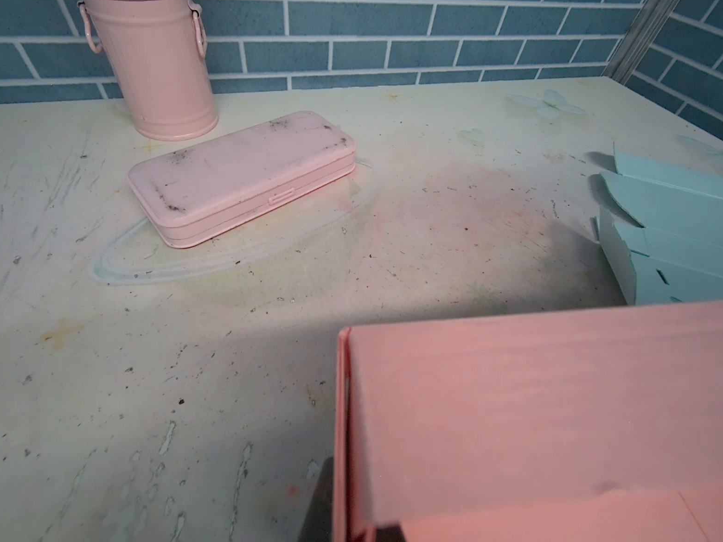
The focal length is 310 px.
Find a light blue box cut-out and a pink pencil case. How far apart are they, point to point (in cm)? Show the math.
Light blue box cut-out: pixel (716, 245), depth: about 31.3 cm
Pink pencil case: pixel (202, 189), depth: about 25.8 cm
Difference across the image: about 49.1 cm
Depth difference = 31.3 - 25.8 = 5.5 cm
Distance = sqrt(difference across the image^2 + depth difference^2) = sqrt(49.1^2 + 5.5^2) = 49.4 cm
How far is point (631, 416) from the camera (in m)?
0.060
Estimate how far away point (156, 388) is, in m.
0.192
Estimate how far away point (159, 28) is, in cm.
28.3
